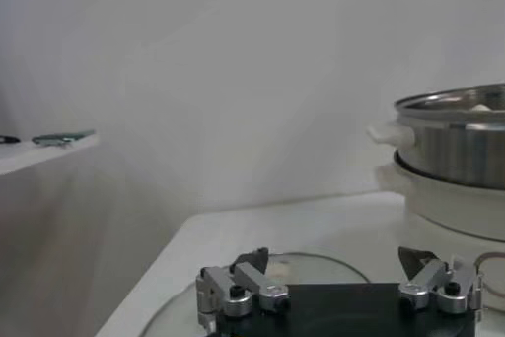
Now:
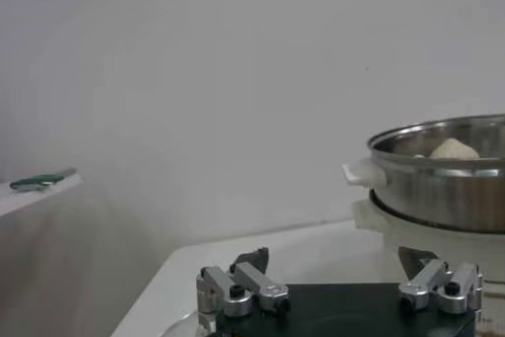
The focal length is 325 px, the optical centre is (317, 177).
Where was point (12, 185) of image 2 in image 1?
[34, 140]
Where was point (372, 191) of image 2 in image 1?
[396, 154]
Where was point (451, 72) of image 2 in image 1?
[478, 42]
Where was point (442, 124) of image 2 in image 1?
[471, 91]
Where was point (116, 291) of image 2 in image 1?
[132, 256]
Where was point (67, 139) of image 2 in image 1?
[86, 102]
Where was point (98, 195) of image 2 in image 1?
[115, 160]
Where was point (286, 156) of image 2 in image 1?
[304, 126]
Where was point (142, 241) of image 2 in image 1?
[158, 208]
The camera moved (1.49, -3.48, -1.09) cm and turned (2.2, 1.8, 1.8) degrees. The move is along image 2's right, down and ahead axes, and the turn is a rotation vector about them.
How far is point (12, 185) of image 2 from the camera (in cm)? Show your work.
In image 1: (34, 140)
Lens distortion: small
Corrected for the turn = (34, 140) rotated by (-2.2, -1.8, -1.8) degrees = (16, 161)
Shift in y = 161 - 185 = -24 px
Pixels from centre = 161 - 177 = -16 px
Depth = (focal length * move down - pixels from centre * move ahead) / shift = (325 * (-3.48) - (-16) * (-1.09)) / (-24) = (-1131 - 17.44) / (-24) = -1148.44 / (-24) = 47.9 cm
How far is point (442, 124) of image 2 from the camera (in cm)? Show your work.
In image 1: (471, 91)
Lens distortion: small
Corrected for the turn = (471, 91) rotated by (-2.2, -1.8, -1.8) degrees = (455, 101)
Shift in y = 101 - 124 = -23 px
Pixels from centre = 101 - 177 = -76 px
Depth = (focal length * move down - pixels from centre * move ahead) / shift = (325 * (-3.48) - (-76) * (-1.09)) / (-23) = (-1131 - 82.84) / (-23) = -1213.84 / (-23) = 52.8 cm
